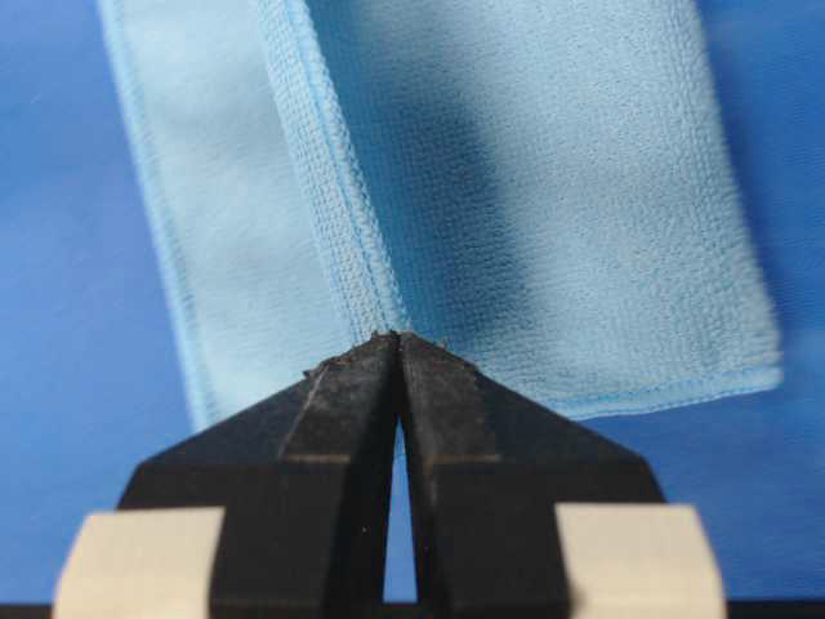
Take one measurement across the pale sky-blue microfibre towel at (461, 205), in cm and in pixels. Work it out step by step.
Real size ~ 14.3 cm
Edges: (149, 213), (737, 199)
Size in pixels = sqrt((737 - 149)**2 + (213 - 199)**2) = 588 px
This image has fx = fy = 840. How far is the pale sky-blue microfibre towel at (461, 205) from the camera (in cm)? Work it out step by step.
Distance from the camera = focal length * real size / size in pixels = 840 * 14.3 / 588 = 20.4 cm
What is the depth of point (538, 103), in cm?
19.6
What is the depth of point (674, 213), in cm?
19.4
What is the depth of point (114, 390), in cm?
21.6
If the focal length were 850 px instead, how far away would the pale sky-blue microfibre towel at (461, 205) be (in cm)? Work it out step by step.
Distance from the camera = focal length * real size / size in pixels = 850 * 14.3 / 588 = 20.7 cm
